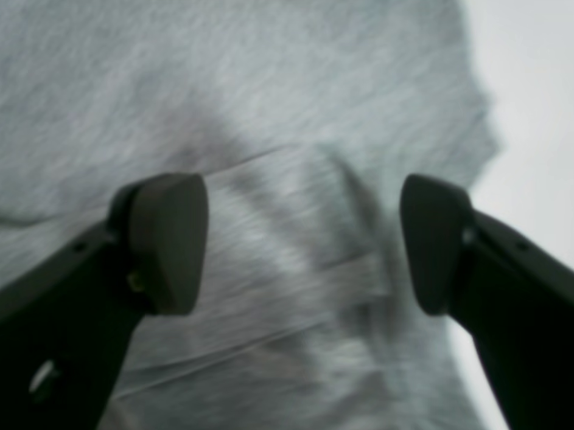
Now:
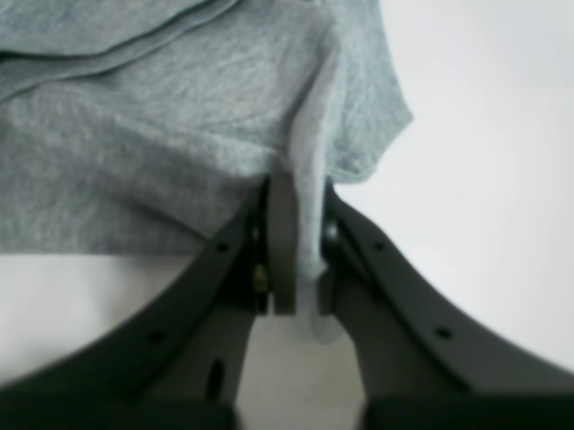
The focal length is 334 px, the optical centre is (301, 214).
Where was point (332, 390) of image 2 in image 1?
out of view
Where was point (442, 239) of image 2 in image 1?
out of view
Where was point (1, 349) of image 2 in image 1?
out of view
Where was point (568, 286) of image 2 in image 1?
out of view
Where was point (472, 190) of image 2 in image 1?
out of view
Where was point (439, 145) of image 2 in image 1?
out of view
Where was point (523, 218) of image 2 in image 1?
out of view
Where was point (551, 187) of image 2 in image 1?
out of view
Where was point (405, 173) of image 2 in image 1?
out of view
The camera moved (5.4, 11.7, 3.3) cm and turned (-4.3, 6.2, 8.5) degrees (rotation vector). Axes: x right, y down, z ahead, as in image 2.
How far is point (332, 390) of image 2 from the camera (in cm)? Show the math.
Same point in image 1: out of view, so can't triangulate
Depth ≈ 12.6 cm
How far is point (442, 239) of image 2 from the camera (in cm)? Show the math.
Same point in image 1: out of view, so can't triangulate
Depth ≈ 14.0 cm
